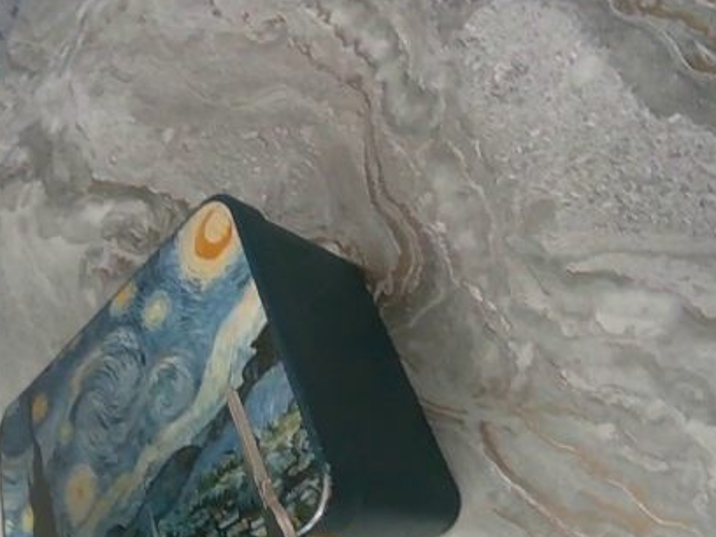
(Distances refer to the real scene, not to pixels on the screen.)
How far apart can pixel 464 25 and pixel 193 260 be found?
155 mm

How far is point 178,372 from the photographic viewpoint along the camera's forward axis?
9.13 inches

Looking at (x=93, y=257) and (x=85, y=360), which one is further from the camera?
(x=93, y=257)

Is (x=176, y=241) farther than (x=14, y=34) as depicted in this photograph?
No

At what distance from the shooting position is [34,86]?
1.972 ft

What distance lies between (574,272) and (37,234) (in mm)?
420

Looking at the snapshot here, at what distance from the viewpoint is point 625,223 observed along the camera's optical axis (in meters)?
0.233

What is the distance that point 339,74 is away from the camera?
0.343m

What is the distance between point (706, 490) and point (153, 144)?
36.2 centimetres

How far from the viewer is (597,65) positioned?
0.258 metres

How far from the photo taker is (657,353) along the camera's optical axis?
0.214 metres

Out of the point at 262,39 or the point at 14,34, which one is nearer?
the point at 262,39

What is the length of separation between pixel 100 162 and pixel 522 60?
1.034 feet

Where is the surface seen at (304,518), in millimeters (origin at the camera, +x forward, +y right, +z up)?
(180, -14, -68)

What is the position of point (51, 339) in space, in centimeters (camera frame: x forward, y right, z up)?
(44.9, -21.0, -4.8)

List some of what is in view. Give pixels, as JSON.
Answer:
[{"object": "thin silvery key", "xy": [258, 476]}]

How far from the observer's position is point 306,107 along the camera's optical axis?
1.156ft

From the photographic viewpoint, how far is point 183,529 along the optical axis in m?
0.207
